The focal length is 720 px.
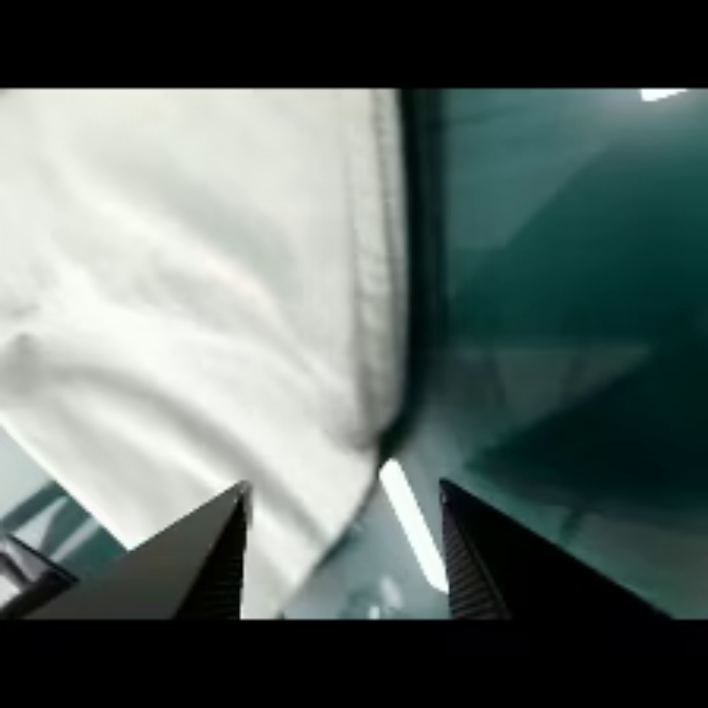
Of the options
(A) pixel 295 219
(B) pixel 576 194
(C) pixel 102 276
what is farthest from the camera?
(C) pixel 102 276

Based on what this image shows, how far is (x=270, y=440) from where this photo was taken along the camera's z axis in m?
0.195

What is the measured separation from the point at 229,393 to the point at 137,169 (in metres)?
0.062

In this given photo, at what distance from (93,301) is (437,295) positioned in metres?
0.126

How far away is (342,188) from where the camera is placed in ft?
0.407

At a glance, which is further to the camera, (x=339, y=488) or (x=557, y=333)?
(x=339, y=488)

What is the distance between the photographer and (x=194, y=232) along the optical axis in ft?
0.526

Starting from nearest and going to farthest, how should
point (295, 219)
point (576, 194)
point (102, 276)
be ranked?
point (576, 194)
point (295, 219)
point (102, 276)

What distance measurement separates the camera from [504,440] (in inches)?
5.33

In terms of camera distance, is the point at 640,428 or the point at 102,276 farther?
the point at 102,276

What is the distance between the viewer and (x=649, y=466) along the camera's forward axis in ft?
0.383

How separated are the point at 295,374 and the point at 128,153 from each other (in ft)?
0.201

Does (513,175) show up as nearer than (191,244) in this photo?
Yes

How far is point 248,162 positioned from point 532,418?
0.230ft

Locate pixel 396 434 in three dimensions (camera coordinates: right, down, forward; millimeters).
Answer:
(19, 9, 157)

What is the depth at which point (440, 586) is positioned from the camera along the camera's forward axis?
0.182 m

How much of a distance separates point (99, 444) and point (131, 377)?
0.038m

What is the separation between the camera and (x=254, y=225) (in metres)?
0.146

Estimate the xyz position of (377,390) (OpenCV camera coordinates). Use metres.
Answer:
(0.015, -0.001, 0.150)

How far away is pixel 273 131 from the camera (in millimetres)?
127

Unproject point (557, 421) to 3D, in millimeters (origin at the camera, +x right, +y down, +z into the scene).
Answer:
(43, 5, 124)

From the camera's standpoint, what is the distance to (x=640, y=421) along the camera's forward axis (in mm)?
113

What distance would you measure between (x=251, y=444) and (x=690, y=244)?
0.129 metres
